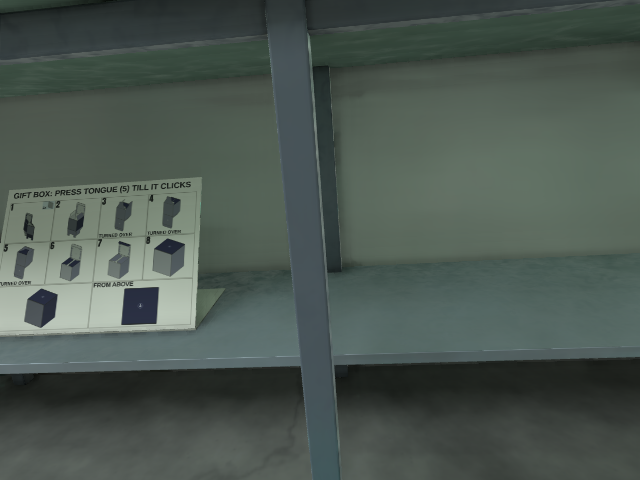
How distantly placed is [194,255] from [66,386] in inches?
27.32

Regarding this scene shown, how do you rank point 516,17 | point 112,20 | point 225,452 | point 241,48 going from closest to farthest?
point 112,20 → point 516,17 → point 241,48 → point 225,452

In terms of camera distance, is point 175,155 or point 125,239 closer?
point 125,239

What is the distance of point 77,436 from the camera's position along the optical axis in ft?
2.997

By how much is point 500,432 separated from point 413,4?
83.7 cm

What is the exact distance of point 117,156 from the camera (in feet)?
3.240

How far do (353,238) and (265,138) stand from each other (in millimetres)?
329

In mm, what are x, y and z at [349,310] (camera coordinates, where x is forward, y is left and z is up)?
(765, -57, -137)

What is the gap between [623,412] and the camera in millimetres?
860

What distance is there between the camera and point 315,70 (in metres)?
0.843

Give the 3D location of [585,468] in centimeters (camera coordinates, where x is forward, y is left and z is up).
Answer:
(73.4, -49.4, -42.5)

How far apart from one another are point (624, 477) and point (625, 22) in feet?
2.568

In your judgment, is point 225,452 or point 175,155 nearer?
point 225,452

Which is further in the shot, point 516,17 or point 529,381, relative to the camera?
point 529,381

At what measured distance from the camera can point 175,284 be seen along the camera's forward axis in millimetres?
754

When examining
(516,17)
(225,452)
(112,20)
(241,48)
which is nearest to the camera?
(112,20)

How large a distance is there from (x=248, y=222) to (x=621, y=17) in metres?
0.816

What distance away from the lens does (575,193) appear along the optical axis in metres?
0.941

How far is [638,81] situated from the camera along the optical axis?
86.6 cm

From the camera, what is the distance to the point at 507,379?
0.995 meters

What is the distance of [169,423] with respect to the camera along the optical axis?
933mm

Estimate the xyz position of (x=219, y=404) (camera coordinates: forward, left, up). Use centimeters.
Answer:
(98.5, 25.1, -41.0)

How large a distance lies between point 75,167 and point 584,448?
130.6 cm
